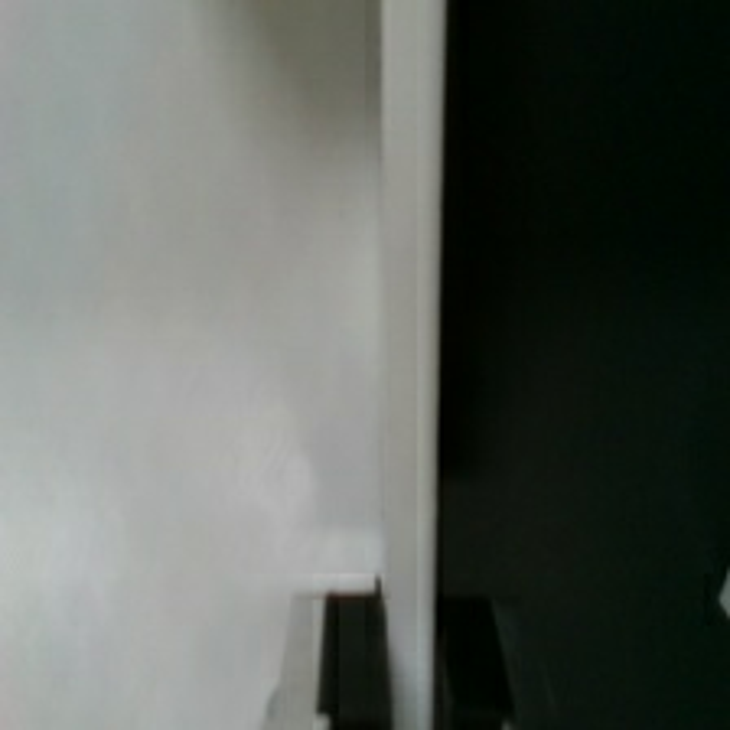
The spot at pixel (620,480) appears at a camera distance of 99 mm.
The picture puts the spot at pixel (584,435) at a depth of 98 mm.
The camera is separated from the spot at pixel (708,464) by 98 mm.
From where the picture was taken, the spot at pixel (581,229) is about 90 mm away.
